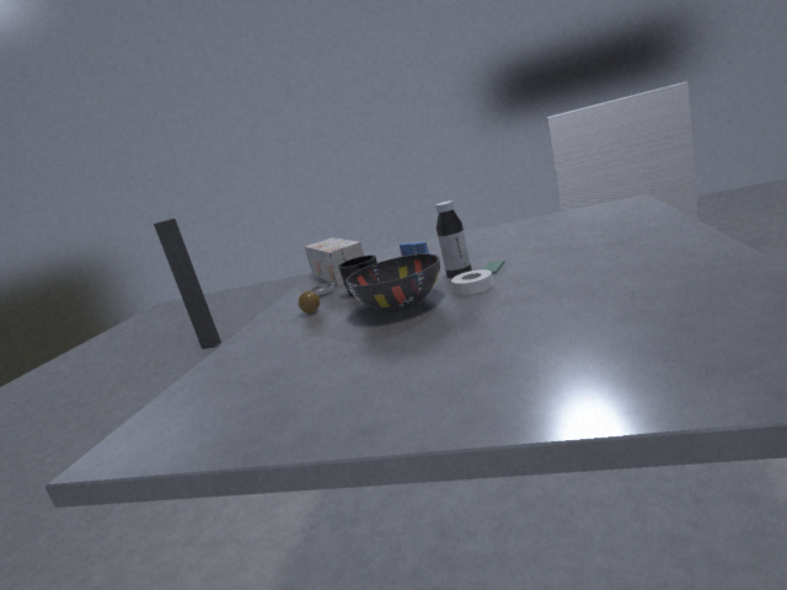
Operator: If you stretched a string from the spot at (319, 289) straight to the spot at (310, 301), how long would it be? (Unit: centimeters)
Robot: 16
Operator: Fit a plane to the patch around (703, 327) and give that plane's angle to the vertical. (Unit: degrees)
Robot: 90
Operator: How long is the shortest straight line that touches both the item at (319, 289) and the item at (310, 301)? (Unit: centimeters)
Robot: 7
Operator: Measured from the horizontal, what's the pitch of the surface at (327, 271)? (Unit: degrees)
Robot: 89
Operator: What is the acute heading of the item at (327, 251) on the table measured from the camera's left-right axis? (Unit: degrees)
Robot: 64
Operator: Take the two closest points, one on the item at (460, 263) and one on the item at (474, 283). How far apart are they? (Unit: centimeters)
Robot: 5
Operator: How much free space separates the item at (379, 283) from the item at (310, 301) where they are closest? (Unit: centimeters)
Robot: 9
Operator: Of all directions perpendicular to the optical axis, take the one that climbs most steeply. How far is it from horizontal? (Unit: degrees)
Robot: 74
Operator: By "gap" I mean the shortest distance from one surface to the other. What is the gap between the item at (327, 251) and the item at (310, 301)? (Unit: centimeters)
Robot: 13
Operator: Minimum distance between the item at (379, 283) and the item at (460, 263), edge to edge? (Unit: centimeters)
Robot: 5
